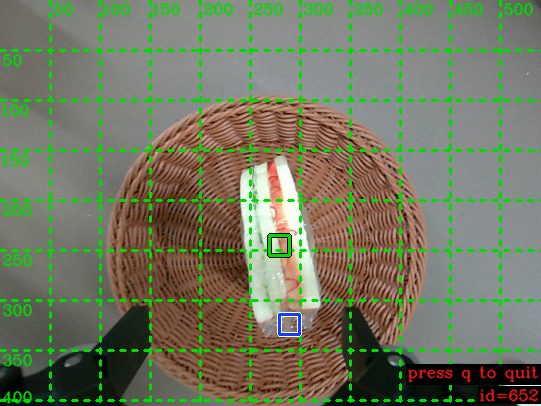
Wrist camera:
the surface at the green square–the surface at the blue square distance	0.057 m
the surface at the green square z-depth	0.248 m
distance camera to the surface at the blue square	0.230 m
